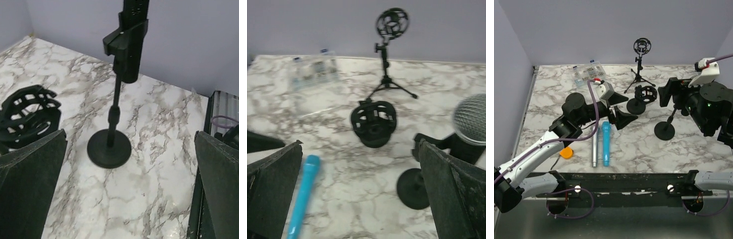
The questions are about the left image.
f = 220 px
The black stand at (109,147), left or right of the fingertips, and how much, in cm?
Left 6.6 cm.
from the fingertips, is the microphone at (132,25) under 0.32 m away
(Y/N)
Y.
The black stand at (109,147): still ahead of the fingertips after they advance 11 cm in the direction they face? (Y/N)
Y.
